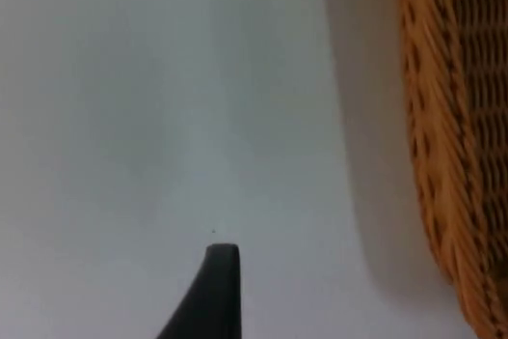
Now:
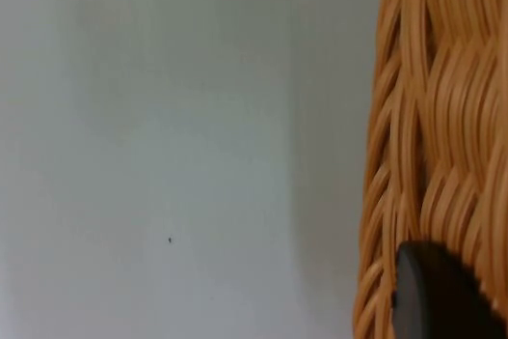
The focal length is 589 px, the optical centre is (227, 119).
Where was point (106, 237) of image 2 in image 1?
[161, 221]
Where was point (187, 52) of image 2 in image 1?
[220, 85]
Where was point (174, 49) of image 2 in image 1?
[211, 83]
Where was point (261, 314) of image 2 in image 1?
[290, 300]
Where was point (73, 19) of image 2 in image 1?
[138, 62]
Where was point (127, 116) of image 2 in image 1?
[176, 131]
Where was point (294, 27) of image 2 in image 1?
[305, 66]
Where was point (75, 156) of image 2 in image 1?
[138, 159]
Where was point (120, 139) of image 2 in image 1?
[170, 148]
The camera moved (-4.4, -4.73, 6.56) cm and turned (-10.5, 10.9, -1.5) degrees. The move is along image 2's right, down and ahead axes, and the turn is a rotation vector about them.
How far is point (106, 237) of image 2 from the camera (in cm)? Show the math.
Same point in image 1: (161, 221)
Lens distortion: small
With the camera's turn undone = (161, 221) rotated by (10.5, -10.9, 1.5) degrees = (44, 110)
Shift in y = 110 − 237 = -127 px
Pixels from centre = 110 − 119 = -9 px
Depth = (focal length × move down − pixels from centre × move ahead) ÷ shift = (589 × (-4.73) − (-9) × 6.56) ÷ (-127) = (-2785.97 − (-59.04)) ÷ (-127) = -2726.93 ÷ (-127) = 21.5 cm
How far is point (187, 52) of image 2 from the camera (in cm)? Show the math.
Same point in image 1: (220, 85)
Lens distortion: small
With the camera's turn undone = (220, 85) rotated by (10.5, -10.9, 1.5) degrees = (107, -30)
Shift in y = -30 − 52 = -82 px
Pixels from centre = -30 − 119 = -149 px
Depth = (focal length × move down − pixels from centre × move ahead) ÷ shift = (589 × (-4.73) − (-149) × 6.56) ÷ (-82) = (-2785.97 − (-977.44)) ÷ (-82) = -1808.53 ÷ (-82) = 22.1 cm
